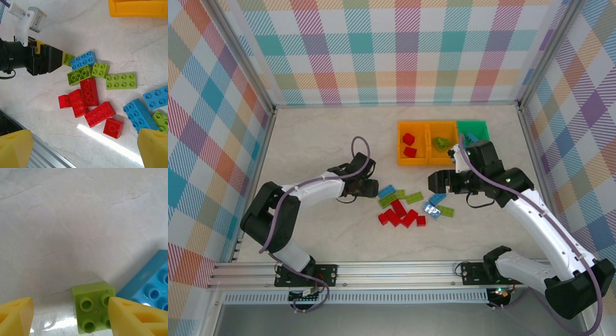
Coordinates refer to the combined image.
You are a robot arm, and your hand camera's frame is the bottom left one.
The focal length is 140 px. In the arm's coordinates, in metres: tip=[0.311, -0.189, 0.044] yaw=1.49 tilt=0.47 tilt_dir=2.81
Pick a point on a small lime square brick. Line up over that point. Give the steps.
Small lime square brick: pixel (92, 311)
Spot straight below the gripper: (66, 293)
Error right in the picture ≈ 0.017 m
Error up in the picture ≈ -0.008 m
Picture right, in the arm's axes = (cos(yaw), sin(yaw)) = (cos(1.49), sin(1.49)) = (0.081, 0.997)
Picture up, in the arm's axes = (-sin(yaw), cos(yaw)) = (-0.997, 0.081)
Move = error right × picture right + error up × picture up = 0.017 × (0.081, 0.997) + (-0.008) × (-0.997, 0.081) = (0.009, 0.016) m
Target = tip + move = (0.311, -0.189) + (0.009, 0.016) = (0.320, -0.173) m
Distance to move = √(0.009² + 0.016²) = 0.018 m
Lined up already (within 0.02 m)? 0.018 < 0.02, so yes
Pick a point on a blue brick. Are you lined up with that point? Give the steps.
Blue brick: pixel (159, 285)
Spot straight below the gripper: (66, 293)
Error right in the picture ≈ 0.071 m
Error up in the picture ≈ 0.009 m
Picture right, in the arm's axes = (cos(yaw), sin(yaw)) = (cos(1.49), sin(1.49)) = (0.081, 0.997)
Picture up, in the arm's axes = (-sin(yaw), cos(yaw)) = (-0.997, 0.081)
Move = error right × picture right + error up × picture up = 0.071 × (0.081, 0.997) + 0.009 × (-0.997, 0.081) = (-0.003, 0.072) m
Target = tip + move = (0.311, -0.189) + (-0.003, 0.072) = (0.308, -0.117) m
Distance to move = √((-0.003)² + 0.072²) = 0.072 m
Lined up (within 0.02 m)? 0.072 ≥ 0.02, so no
